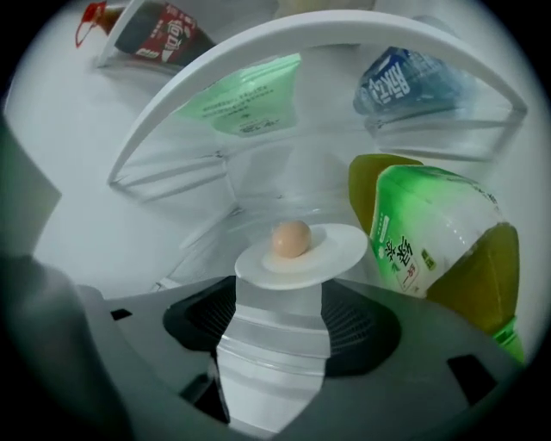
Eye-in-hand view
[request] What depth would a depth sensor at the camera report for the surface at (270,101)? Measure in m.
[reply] 0.083
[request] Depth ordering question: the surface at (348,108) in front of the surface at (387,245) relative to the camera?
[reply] No
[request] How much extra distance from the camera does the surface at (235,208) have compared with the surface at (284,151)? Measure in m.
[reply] 0.080
